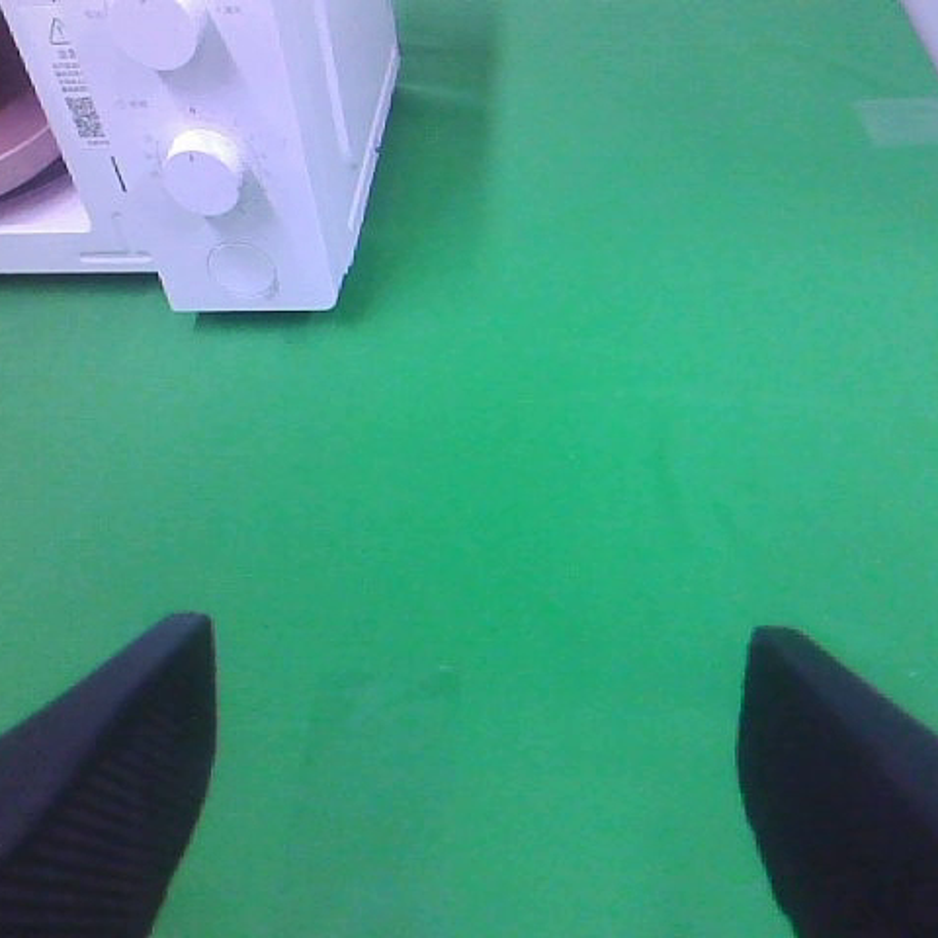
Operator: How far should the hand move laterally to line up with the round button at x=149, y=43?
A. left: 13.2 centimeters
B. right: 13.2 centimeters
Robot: A. left: 13.2 centimeters
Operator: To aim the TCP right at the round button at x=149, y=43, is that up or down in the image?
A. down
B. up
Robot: B. up
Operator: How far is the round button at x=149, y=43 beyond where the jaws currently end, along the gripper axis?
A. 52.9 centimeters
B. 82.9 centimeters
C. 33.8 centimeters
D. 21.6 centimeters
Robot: C. 33.8 centimeters
